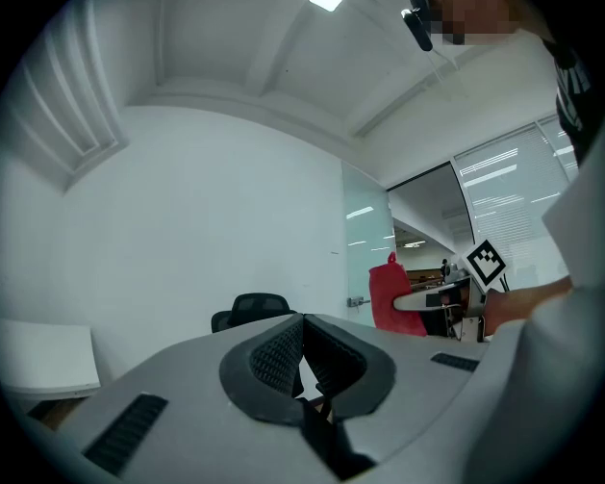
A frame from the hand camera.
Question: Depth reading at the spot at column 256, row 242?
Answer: Roughly 946 mm from the viewpoint.

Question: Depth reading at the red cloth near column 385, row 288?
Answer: Roughly 219 mm from the viewpoint.

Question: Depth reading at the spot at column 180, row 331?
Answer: Roughly 602 mm from the viewpoint.

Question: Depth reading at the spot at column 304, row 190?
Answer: Roughly 1227 mm from the viewpoint.

